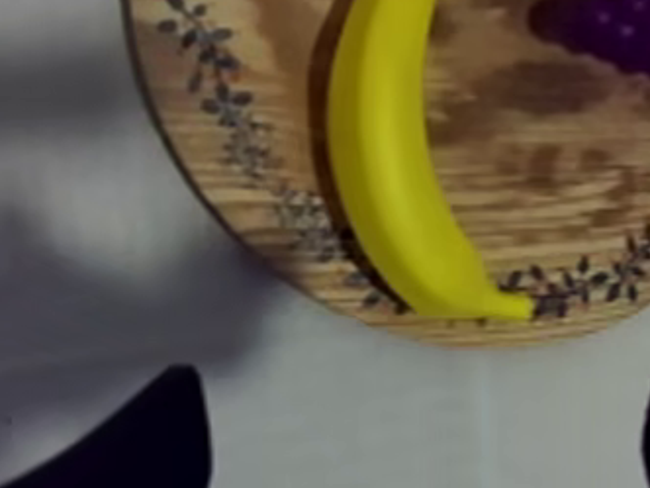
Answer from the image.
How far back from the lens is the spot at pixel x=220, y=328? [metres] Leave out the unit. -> 0.308
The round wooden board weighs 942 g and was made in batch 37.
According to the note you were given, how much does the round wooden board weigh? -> 942 g
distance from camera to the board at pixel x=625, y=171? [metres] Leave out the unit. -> 0.336
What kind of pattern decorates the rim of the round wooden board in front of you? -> Leaves
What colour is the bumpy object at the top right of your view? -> The bumpy object is purple.
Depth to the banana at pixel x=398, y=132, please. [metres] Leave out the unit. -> 0.277
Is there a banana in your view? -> Yes, there is.
